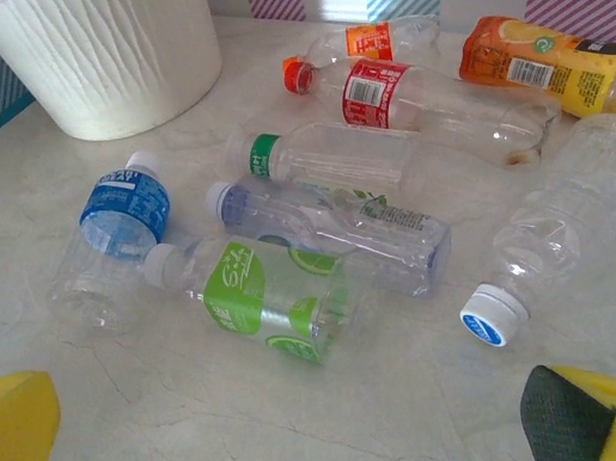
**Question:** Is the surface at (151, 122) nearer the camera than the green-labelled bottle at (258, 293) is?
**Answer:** Nope.

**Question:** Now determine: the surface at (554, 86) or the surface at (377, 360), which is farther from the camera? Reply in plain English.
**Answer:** The surface at (554, 86), it's more distant.

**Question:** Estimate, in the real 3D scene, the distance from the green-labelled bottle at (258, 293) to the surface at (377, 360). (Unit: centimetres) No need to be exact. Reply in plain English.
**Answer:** Straight line: 9 cm.

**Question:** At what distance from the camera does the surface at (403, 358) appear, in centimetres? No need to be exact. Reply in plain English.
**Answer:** It's about 30 cm away.

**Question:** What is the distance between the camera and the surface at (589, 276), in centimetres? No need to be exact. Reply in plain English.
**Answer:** About 31 cm from the camera.

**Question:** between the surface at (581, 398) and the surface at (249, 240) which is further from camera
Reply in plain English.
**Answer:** The surface at (249, 240) is deeper.

